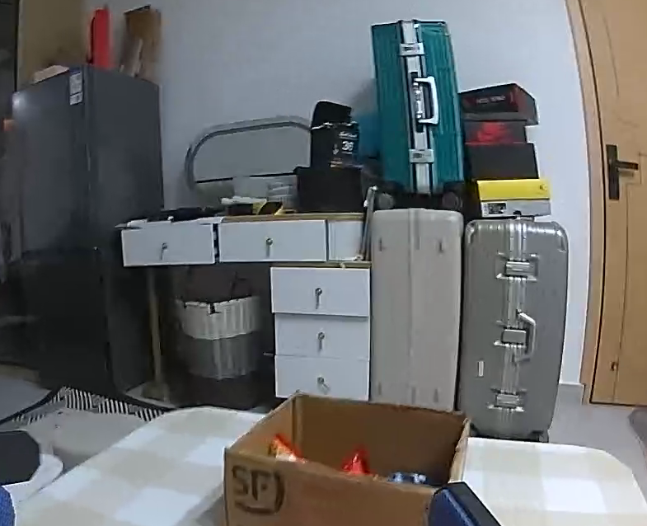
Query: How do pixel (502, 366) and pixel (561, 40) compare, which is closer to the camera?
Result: pixel (502, 366)
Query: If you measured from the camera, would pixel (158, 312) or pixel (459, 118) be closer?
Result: pixel (459, 118)
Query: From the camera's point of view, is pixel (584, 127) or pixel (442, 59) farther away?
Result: pixel (584, 127)
